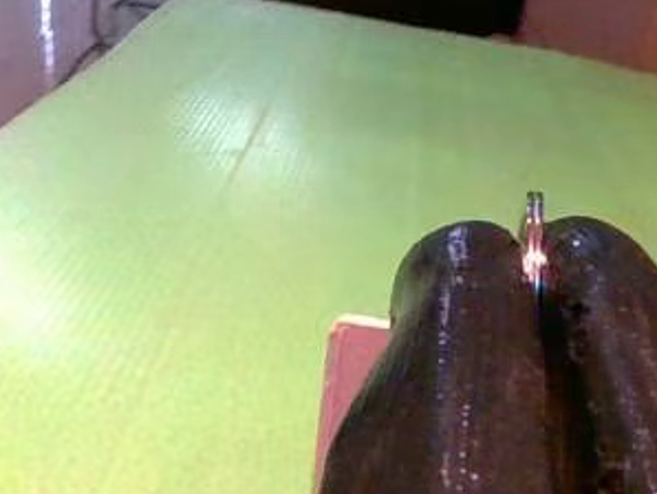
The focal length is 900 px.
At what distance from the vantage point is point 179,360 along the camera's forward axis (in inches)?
9.51

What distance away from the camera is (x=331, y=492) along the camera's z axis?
64 mm

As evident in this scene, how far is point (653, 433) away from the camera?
0.202ft

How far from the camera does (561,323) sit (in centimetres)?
7.5

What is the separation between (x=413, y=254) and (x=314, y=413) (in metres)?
0.147

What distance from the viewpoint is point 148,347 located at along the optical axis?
0.804ft

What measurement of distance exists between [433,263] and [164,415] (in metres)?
0.155

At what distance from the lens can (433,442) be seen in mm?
61

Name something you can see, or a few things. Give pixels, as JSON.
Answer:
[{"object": "thin metal ring", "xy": [534, 232]}]

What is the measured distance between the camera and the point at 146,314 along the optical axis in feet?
0.848

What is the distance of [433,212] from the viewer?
0.339 meters

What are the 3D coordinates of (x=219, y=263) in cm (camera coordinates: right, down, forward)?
(-3.3, 0.5, 28.7)

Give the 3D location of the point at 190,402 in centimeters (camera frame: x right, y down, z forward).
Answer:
(-3.2, 3.7, 22.7)
